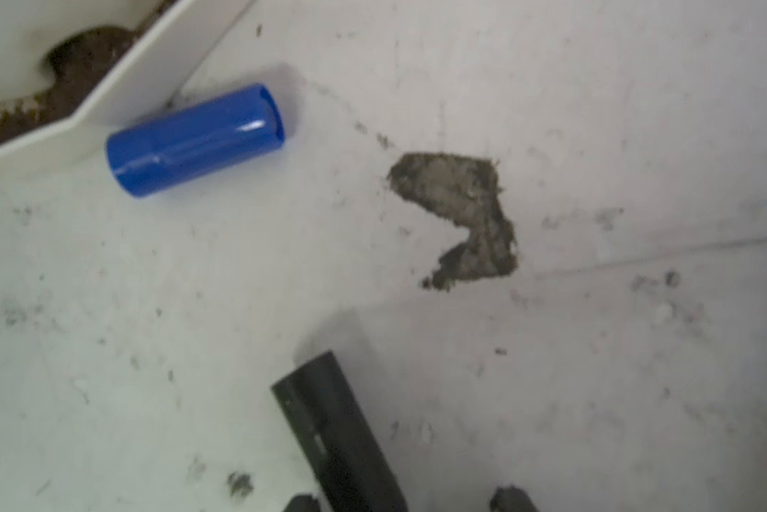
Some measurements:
To get the blue cap seen at (195, 138) over to the black cap seen at (340, 469), would it have to go right or left in the image?
=> right
In the wrist camera image, does the grey scrap need to be moved right or left to be at the black cap seen at (340, 469)?
=> left
The grey scrap doesn't move. Which direction in the frame, up or down, does the black cap seen at (340, 469) have to travel to reach it?
=> up
